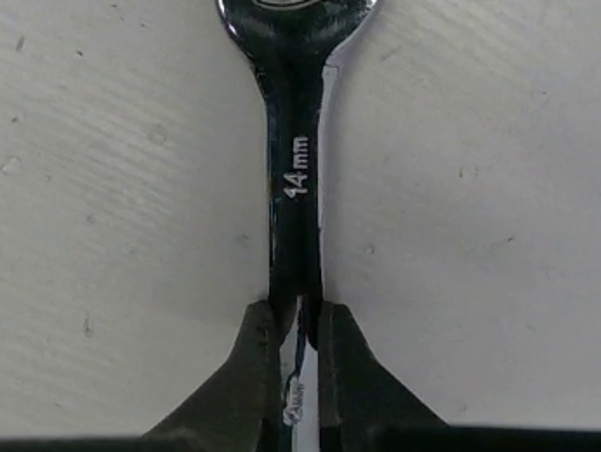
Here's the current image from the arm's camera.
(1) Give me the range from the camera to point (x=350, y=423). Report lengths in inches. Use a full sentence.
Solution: The estimated depth of point (x=350, y=423) from the camera is 3.2 in.
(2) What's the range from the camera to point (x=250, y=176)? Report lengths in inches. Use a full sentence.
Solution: The distance between the lens and point (x=250, y=176) is 5.3 in.
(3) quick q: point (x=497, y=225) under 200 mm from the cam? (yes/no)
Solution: yes
